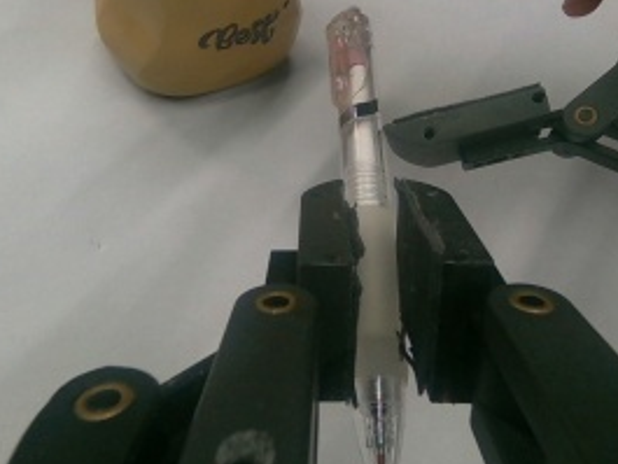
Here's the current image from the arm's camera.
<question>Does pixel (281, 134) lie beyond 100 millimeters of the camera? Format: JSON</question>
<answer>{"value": true}</answer>
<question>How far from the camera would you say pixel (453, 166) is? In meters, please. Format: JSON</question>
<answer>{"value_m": 0.220}</answer>
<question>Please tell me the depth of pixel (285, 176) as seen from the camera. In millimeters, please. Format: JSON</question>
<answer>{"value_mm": 203}</answer>
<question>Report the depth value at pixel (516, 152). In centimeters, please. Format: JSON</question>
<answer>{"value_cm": 13.1}</answer>
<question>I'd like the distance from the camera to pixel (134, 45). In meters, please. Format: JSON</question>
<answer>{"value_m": 0.191}</answer>
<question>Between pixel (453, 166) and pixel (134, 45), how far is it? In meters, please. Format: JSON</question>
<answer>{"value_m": 0.140}</answer>
